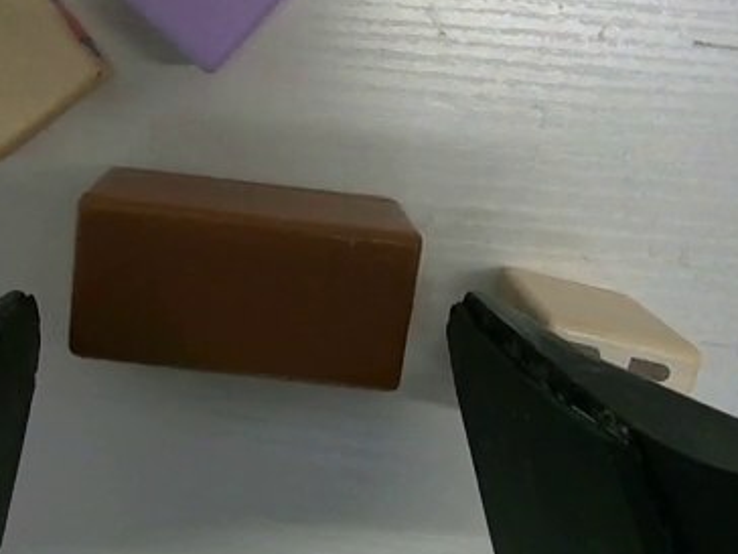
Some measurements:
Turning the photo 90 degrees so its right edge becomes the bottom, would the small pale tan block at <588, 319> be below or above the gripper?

below

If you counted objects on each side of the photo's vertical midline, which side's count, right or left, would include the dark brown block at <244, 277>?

left

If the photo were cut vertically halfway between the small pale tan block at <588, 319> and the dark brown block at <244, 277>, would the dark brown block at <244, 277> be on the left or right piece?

left

